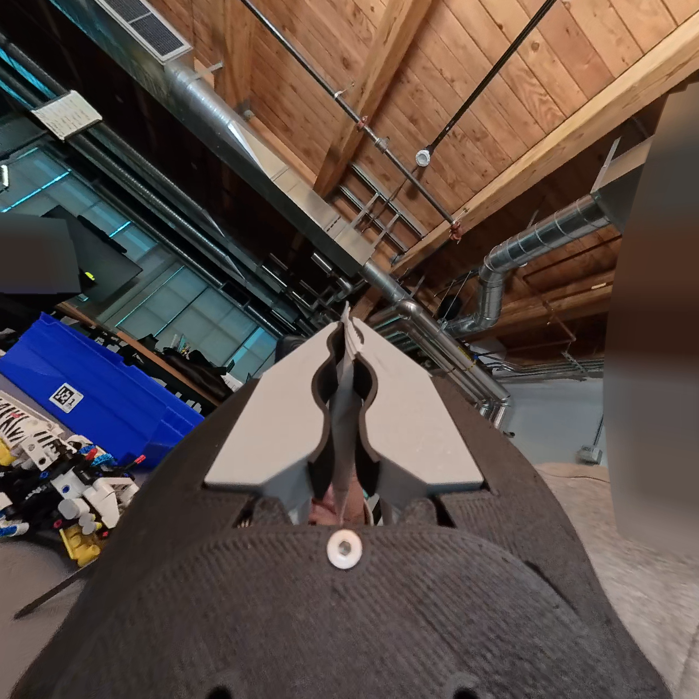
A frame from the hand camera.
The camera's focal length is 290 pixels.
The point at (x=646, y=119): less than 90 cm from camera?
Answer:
no
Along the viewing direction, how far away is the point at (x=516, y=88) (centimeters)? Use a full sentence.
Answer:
In this image, the depth of the point at (x=516, y=88) is roughly 194.6 cm.
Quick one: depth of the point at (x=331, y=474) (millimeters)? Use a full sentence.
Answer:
The point at (x=331, y=474) appears at a camera distance of 81 mm.
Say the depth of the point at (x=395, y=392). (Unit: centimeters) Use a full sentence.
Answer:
The estimated depth of the point at (x=395, y=392) from the camera is 8.9 cm.
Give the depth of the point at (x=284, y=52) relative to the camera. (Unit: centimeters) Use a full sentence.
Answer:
The camera sees the point at (x=284, y=52) at a depth of 258.0 cm.
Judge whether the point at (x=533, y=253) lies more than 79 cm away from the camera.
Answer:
yes
